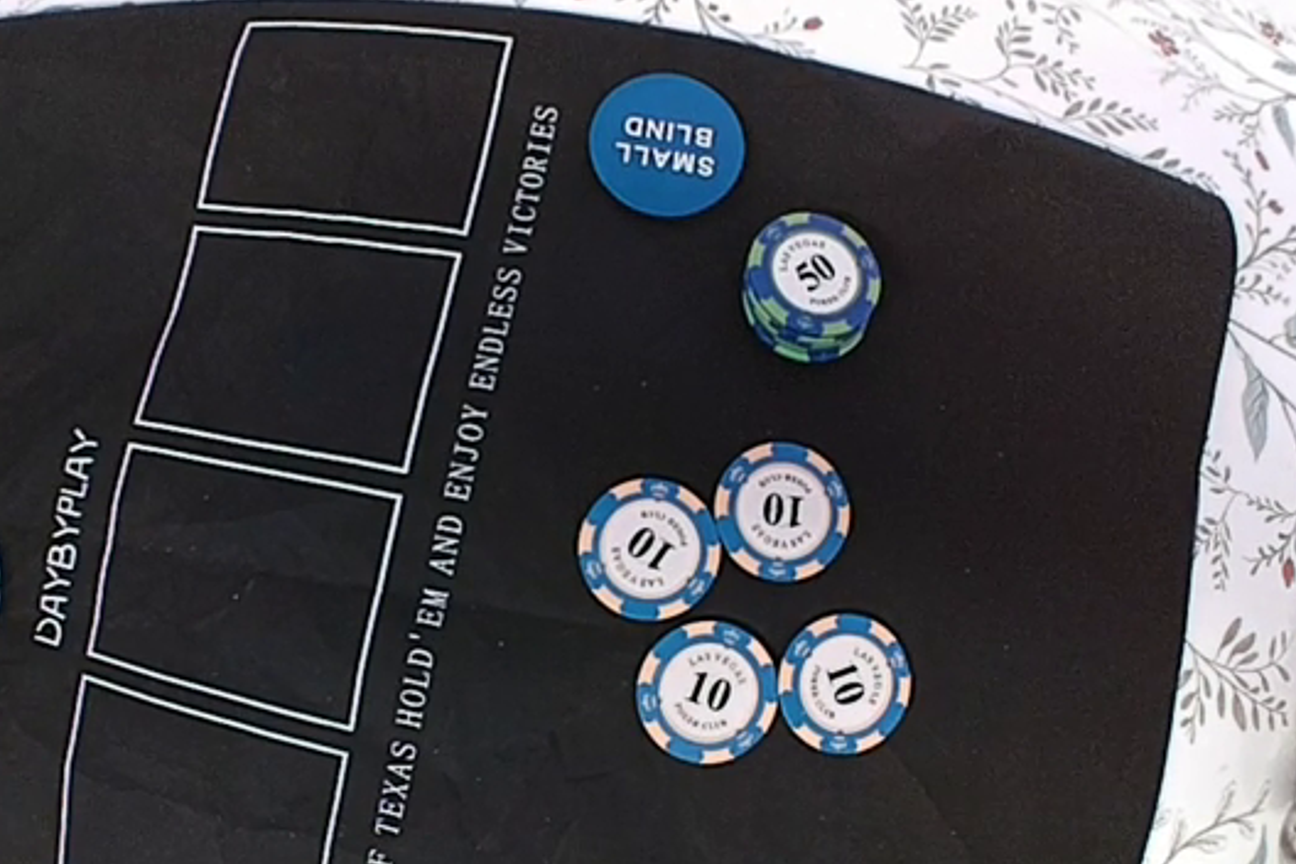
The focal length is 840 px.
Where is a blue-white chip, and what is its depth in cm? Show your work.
Position in the image: (708, 681)
Opposite edges: (706, 622), (706, 764)
Apparent size = 764 - 622 = 142 px
Physical size ~ 4.0 cm
Depth = focal length * physical size / apparent size = 840 * 4.0 / 142 = 23.7 cm
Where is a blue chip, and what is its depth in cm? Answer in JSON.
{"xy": [663, 131], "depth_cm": 23.6}
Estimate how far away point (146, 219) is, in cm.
25.0
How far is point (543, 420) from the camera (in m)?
0.24
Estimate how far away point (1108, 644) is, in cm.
22.3
